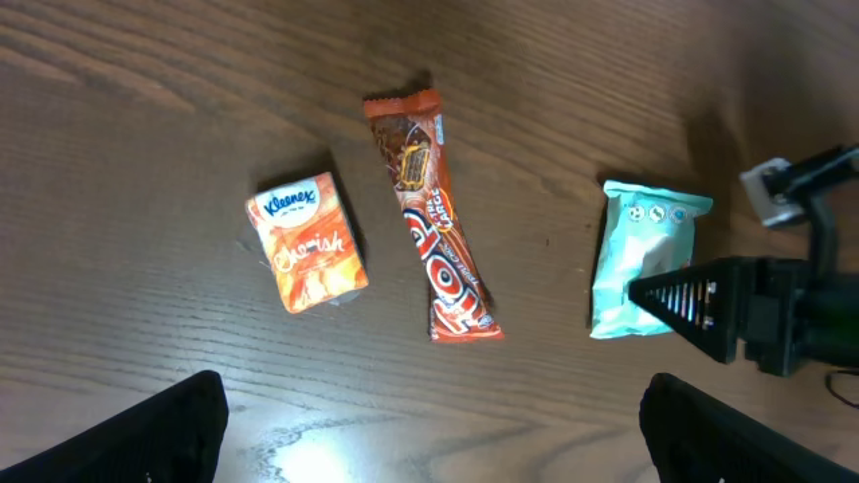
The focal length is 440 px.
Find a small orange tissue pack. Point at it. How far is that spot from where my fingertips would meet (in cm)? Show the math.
Where the fingertips would meet: pixel (428, 396), depth ≈ 9.5 cm
Small orange tissue pack: pixel (308, 242), depth ≈ 25.7 cm
Forward = object depth − fingertip depth = 25.7 − 9.5 = 16.2 cm
Right of the fingertips ≈ -7.3 cm
Down from the fingertips ≈ -3.4 cm
Distance = √(forward² + right² + down²) = √(16.2² + (-7.3)² + (-3.4)²) = 18.1 cm
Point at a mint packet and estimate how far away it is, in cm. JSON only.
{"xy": [642, 262], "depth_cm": 33.6}
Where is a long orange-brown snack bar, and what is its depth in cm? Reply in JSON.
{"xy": [436, 220], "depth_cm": 28.8}
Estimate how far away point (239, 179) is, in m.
0.276
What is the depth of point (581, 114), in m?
0.338
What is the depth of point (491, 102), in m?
0.317
